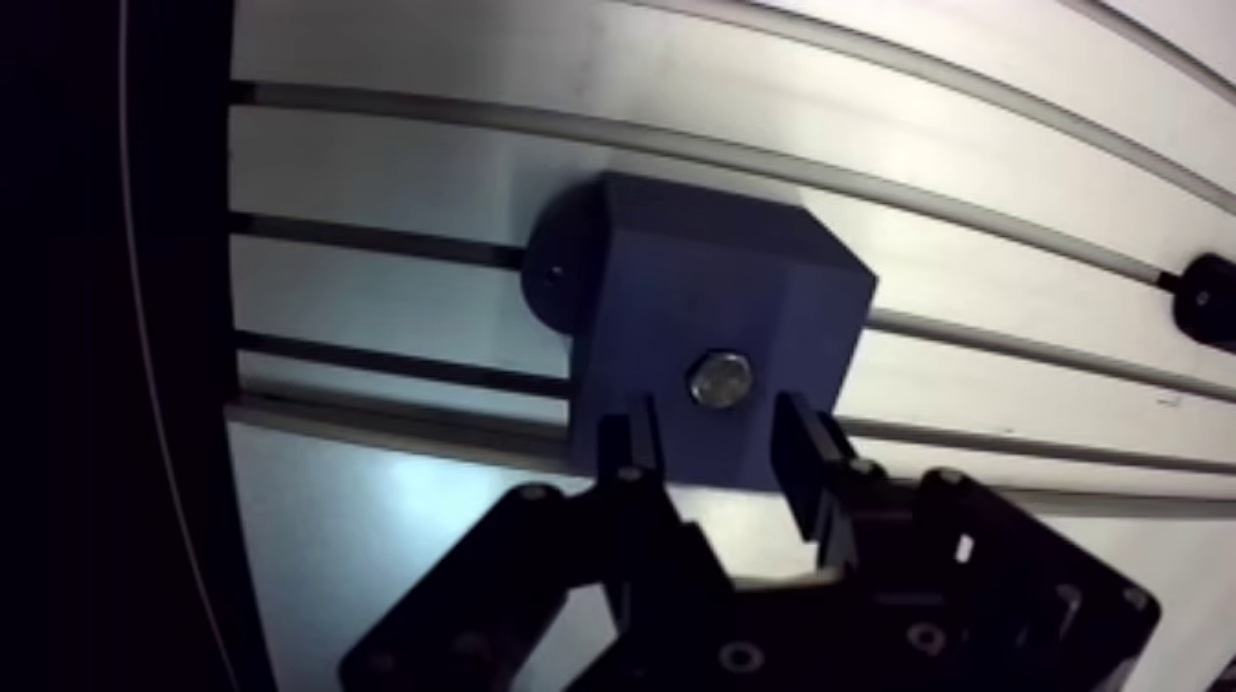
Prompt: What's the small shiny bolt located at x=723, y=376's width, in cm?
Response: 1.8 cm

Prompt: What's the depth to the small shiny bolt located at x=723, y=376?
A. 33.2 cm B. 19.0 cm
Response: B

